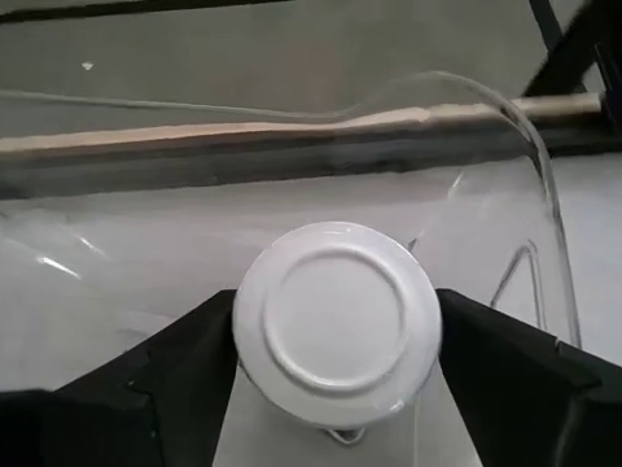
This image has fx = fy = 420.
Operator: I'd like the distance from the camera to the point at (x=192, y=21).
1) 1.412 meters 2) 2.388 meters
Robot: 1
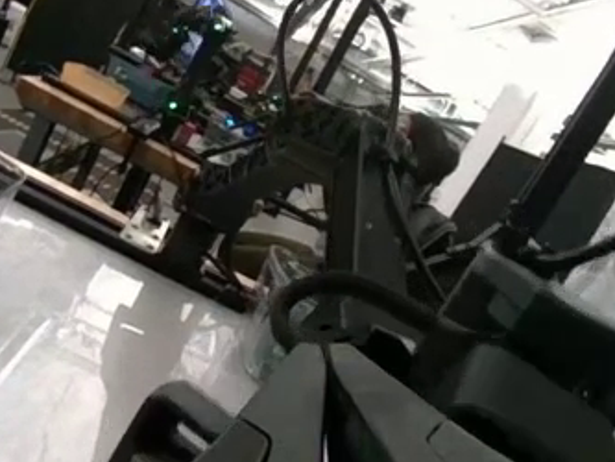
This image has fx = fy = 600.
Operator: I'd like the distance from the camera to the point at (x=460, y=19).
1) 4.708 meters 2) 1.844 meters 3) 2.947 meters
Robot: 1
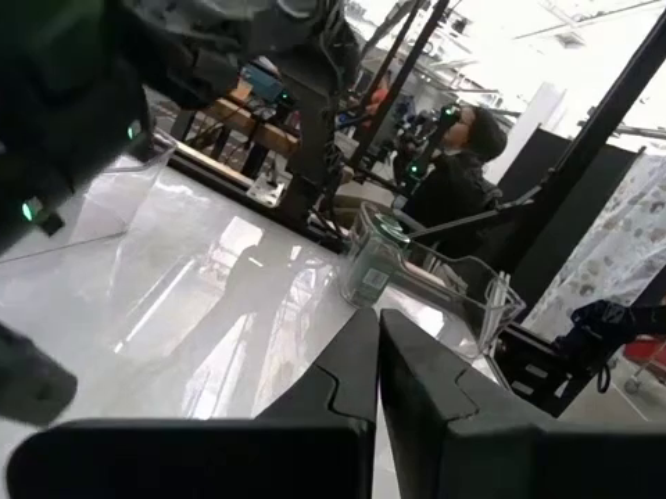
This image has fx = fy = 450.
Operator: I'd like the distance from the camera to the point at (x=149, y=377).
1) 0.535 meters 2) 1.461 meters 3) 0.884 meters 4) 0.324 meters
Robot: 4
